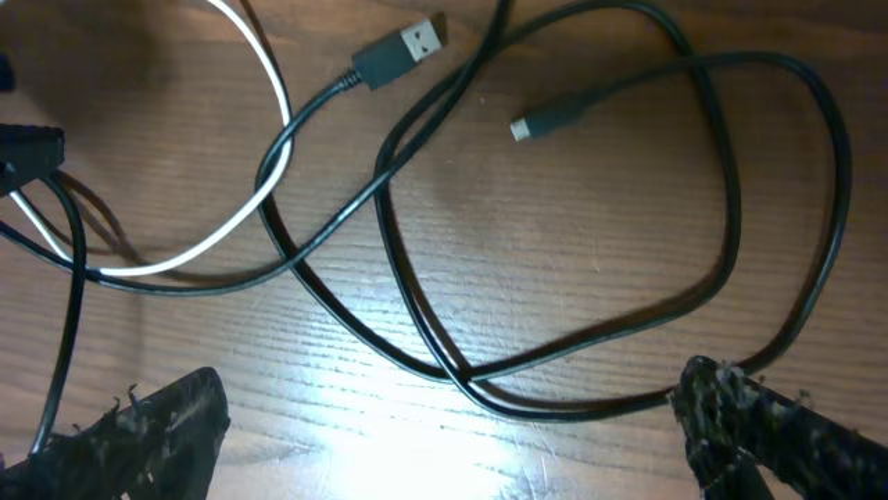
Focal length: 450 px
the USB plug at (393,56) vertical misalignment, end effector frame	up: 6.6 cm
the USB plug at (393,56) depth from viewpoint	17.5 cm
the USB plug at (393,56) left or right of hand	left
